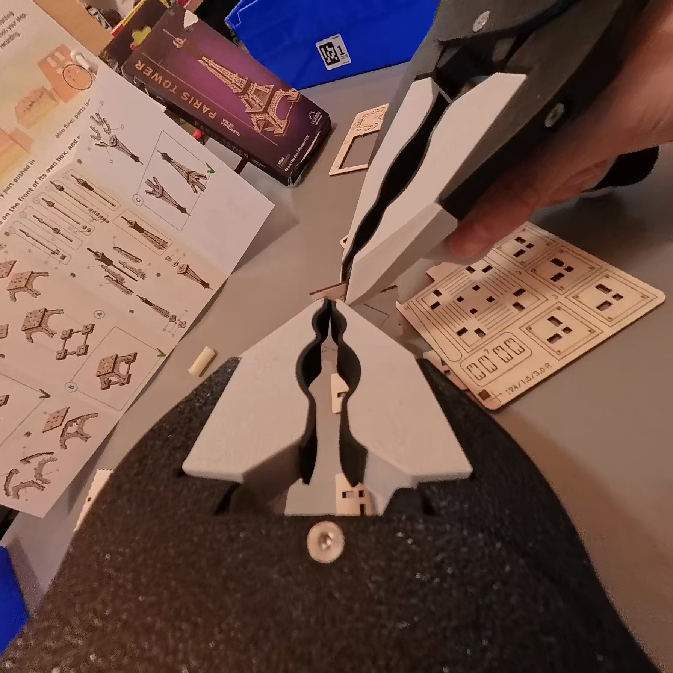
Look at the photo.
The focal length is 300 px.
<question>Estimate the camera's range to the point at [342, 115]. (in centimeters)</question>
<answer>Around 34.5 cm.</answer>
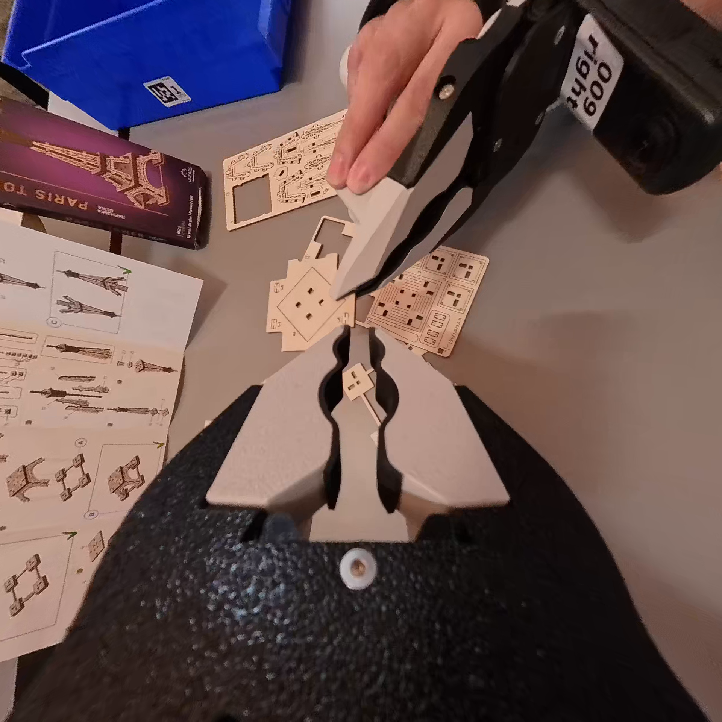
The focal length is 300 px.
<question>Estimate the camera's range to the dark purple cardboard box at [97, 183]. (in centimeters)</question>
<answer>Around 29.0 cm.</answer>
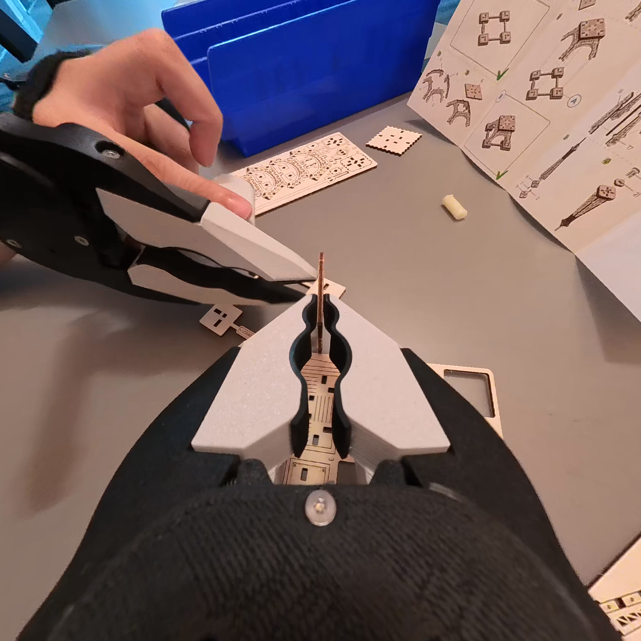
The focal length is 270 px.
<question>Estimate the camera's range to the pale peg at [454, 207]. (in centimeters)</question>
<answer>Around 23.6 cm.</answer>
